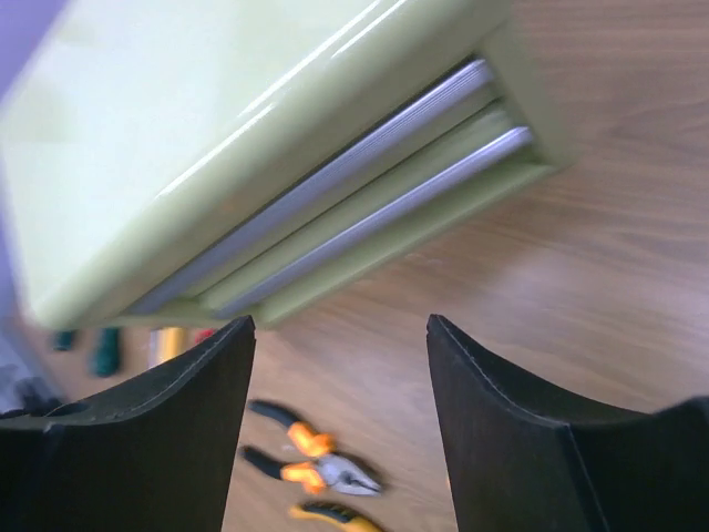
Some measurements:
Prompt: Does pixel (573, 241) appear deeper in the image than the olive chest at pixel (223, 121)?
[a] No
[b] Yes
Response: b

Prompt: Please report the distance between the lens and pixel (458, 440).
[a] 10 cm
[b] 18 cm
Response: a

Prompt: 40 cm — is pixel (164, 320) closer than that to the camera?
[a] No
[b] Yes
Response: b

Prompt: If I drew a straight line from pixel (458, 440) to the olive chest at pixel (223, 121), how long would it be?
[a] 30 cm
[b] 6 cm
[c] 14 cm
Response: c

